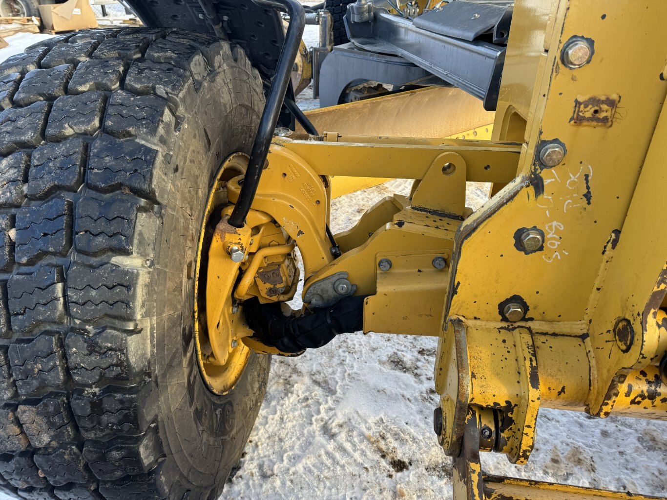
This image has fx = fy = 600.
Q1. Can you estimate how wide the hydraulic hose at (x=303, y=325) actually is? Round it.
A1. 0.1 metres

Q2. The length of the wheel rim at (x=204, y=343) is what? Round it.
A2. 0.7 metres

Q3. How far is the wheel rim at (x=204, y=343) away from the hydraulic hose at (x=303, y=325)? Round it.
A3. 0.3 metres

